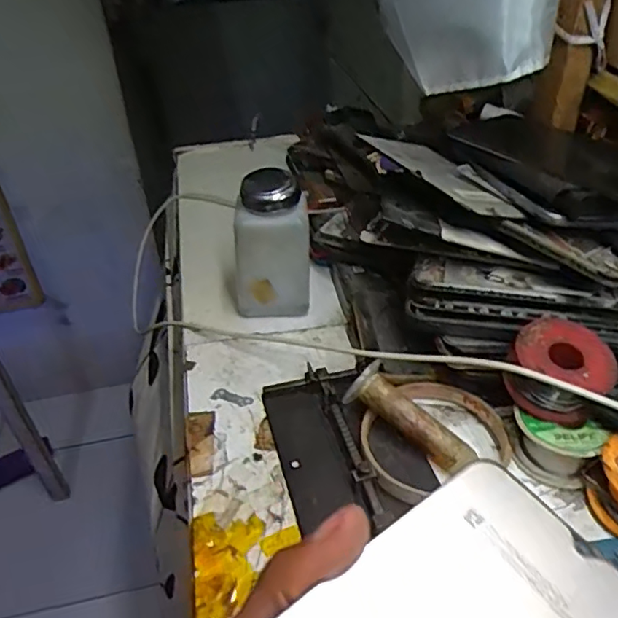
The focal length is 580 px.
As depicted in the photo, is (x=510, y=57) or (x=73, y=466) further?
(x=73, y=466)

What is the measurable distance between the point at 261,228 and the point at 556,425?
0.709ft

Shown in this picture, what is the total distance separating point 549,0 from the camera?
1.126ft

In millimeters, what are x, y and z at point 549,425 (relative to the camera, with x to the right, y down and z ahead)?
(130, 63, 315)

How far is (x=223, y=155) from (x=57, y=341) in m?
1.144

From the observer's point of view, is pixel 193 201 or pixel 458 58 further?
pixel 193 201

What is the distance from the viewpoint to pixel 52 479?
1345mm

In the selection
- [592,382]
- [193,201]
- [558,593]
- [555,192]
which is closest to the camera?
[558,593]

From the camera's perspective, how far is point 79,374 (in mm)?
1659

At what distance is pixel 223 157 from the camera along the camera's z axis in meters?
0.689

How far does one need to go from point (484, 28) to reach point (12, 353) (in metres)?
1.565

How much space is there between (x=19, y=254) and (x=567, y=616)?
5.131ft

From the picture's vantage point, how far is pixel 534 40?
0.353 metres

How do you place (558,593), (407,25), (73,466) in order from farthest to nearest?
(73,466) → (407,25) → (558,593)

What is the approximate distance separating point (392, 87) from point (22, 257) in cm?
108.9

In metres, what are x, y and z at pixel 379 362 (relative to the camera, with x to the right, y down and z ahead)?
(0.042, 0.032, 0.346)

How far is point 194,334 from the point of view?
1.408 ft

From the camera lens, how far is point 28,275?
4.913 feet

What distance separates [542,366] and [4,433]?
1.556 m

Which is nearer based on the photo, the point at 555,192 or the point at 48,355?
the point at 555,192

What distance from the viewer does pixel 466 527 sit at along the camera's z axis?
15.7cm

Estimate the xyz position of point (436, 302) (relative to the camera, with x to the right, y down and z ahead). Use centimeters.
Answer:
(7.9, -0.4, 36.2)

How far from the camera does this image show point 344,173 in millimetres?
527
